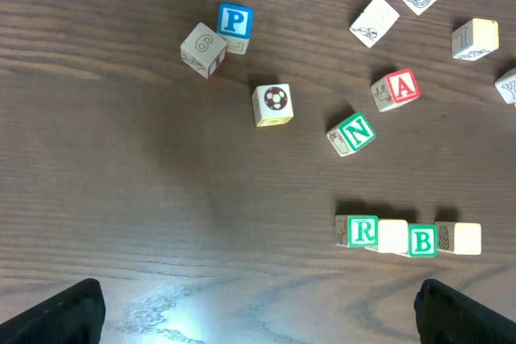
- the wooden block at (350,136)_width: 4 cm.
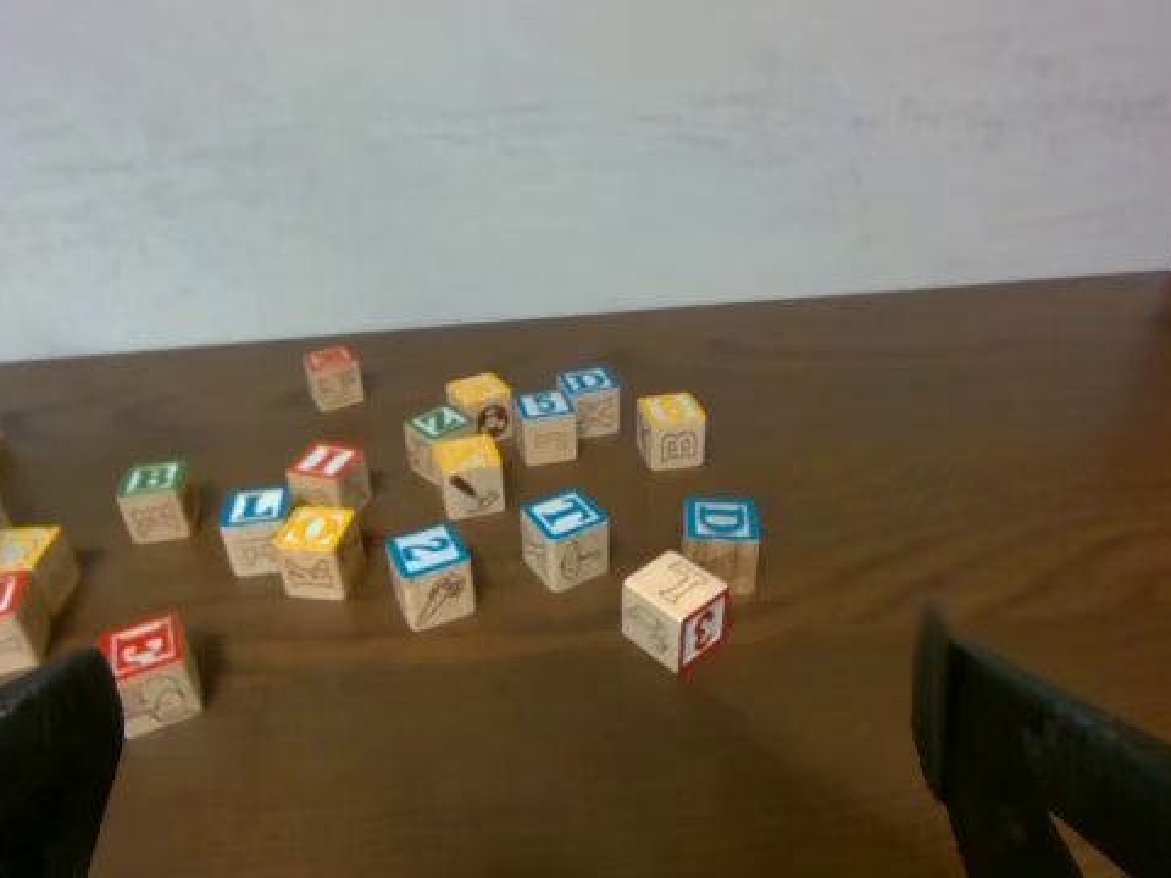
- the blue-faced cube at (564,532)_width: 4 cm.
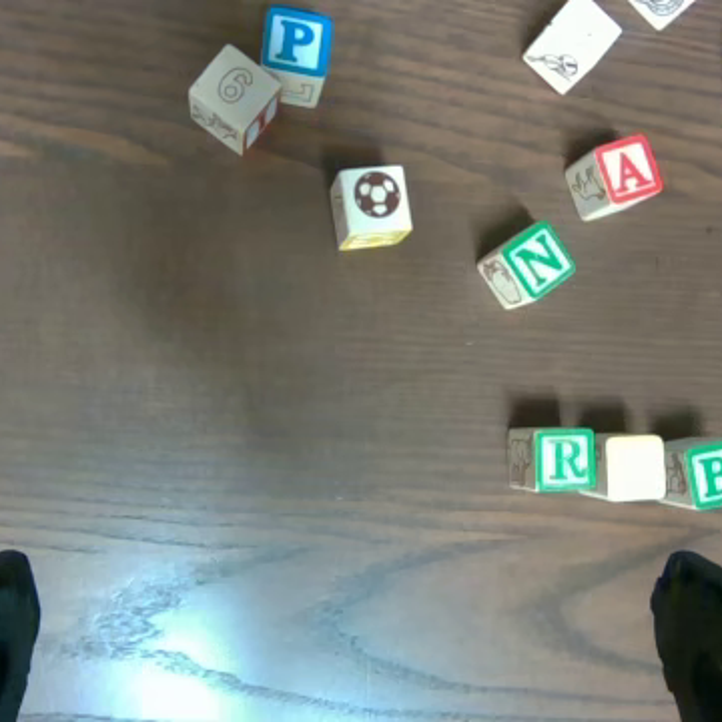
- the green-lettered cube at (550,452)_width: 4 cm.
